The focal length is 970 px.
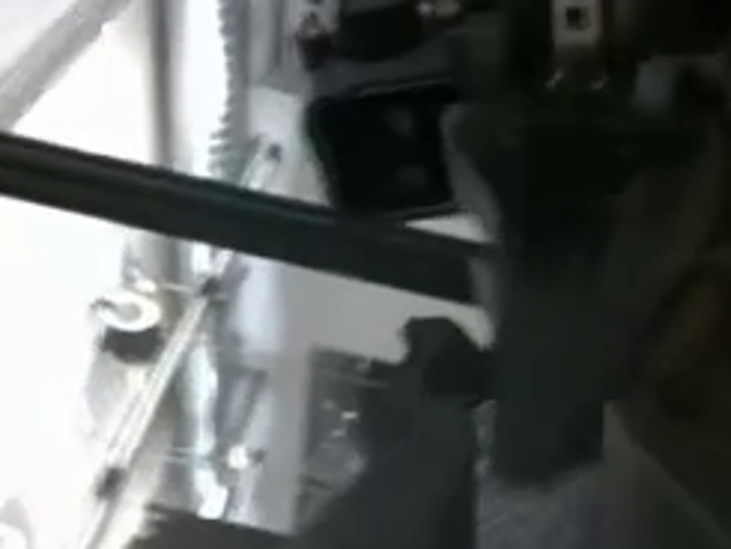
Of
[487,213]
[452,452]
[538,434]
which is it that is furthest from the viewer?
[487,213]

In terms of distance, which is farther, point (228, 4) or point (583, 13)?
point (228, 4)

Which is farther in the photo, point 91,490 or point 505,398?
point 91,490

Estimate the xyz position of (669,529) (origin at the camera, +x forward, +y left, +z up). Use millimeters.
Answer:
(81, -26, -22)

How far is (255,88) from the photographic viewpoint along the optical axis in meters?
4.730

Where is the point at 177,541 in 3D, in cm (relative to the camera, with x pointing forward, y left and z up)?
(238.7, 44.8, -64.7)

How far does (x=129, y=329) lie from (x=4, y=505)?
0.955 m

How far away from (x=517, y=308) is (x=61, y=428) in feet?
15.170

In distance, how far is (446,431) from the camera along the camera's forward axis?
0.304 ft

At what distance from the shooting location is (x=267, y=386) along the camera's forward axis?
493.7 centimetres

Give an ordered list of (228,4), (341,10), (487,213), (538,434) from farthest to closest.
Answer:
(228,4), (341,10), (487,213), (538,434)

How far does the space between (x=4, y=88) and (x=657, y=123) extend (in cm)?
365.9

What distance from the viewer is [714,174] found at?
0.661 feet

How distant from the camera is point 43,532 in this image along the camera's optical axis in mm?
4401

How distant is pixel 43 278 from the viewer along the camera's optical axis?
4.266 metres

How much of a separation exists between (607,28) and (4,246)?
4.051 metres

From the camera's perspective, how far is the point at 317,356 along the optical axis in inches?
190.50

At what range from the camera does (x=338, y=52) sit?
0.249 metres

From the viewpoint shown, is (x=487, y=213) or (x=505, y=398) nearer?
(x=505, y=398)

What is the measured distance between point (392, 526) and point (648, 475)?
0.027 m

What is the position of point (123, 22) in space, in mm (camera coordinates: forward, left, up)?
(4472, 1076, 1137)

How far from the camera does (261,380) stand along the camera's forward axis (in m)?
4.929

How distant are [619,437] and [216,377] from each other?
4.945m
